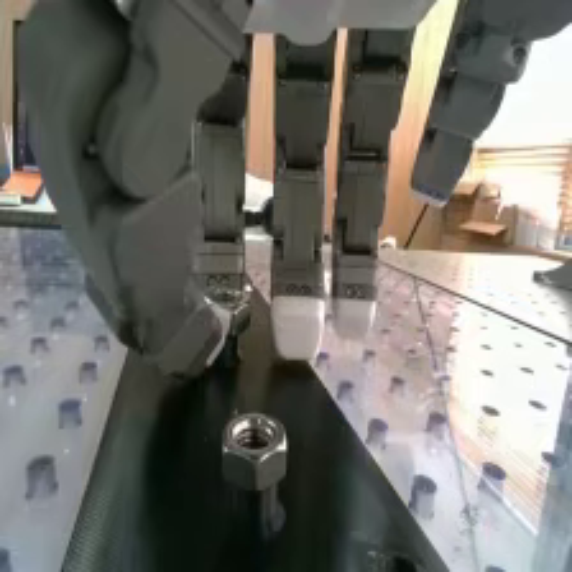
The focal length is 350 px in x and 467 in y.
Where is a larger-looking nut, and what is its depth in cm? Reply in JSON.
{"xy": [254, 445], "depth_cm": 7.3}
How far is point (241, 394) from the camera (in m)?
0.115
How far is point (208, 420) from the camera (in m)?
0.101
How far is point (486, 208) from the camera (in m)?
2.989
